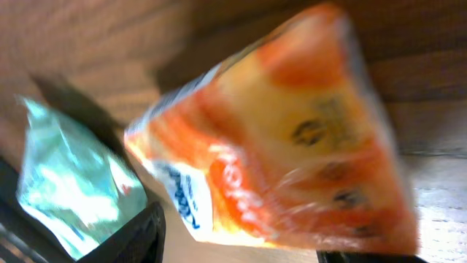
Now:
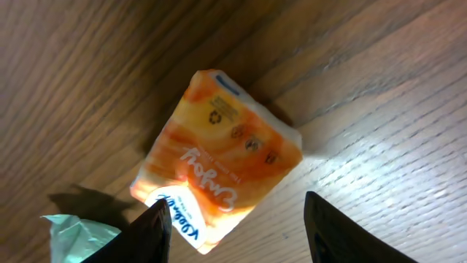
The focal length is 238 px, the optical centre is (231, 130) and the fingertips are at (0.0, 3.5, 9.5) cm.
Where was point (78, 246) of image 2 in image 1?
[54, 157]
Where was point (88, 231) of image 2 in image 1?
[67, 144]
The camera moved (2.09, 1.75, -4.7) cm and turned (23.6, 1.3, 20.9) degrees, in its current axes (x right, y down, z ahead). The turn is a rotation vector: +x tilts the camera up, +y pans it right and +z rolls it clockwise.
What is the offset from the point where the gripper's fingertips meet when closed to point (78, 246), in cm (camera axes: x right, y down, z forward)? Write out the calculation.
In image 1: (54, 157)
Lens distortion: small
With the camera's turn undone = (54, 157) rotated by (-23.6, -1.3, -20.9) degrees = (52, 351)
Shift in y = 351 - 246 = 105 px
Pixels from centre = 351 - 130 = 221 px
Depth = (focal length × move down - pixels from centre × move ahead) / shift = (238 × 1.75 - 221 × (-4.7)) / 105 = (416.5 - (-1038.7)) / 105 = 1455.2 / 105 = 13.9 cm
Right of the camera ≈ -9.1 cm
Down from the camera ≈ 6.9 cm
From the fingertips = (right, down, depth) - fingertips = (-9.1, 6.9, 13.9) - (0.0, 3.5, 9.5) = (-9.1, 3.4, 4.4) cm
Would closing now pinch that exact spot? no
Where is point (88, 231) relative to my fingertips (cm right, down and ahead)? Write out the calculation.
In image 1: (67, 144)
Lens distortion: small
With the camera's turn undone = (67, 144) rotated by (-23.6, -1.3, -20.9) degrees = (67, 326)
Shift in y = 326 - 231 = 95 px
Pixels from centre = 326 - 130 = 196 px
Depth = (focal length × move down - pixels from centre × move ahead) / shift = (238 × 1.75 - 196 × (-4.7)) / 95 = (416.5 - (-921.2)) / 95 = 1337.7 / 95 = 14.1 cm
Right of the camera ≈ -8.6 cm
Down from the camera ≈ 6.1 cm
From the fingertips = (right, down, depth) - fingertips = (-8.6, 6.1, 14.1) - (0.0, 3.5, 9.5) = (-8.6, 2.6, 4.6) cm
Would closing now pinch that exact spot? no
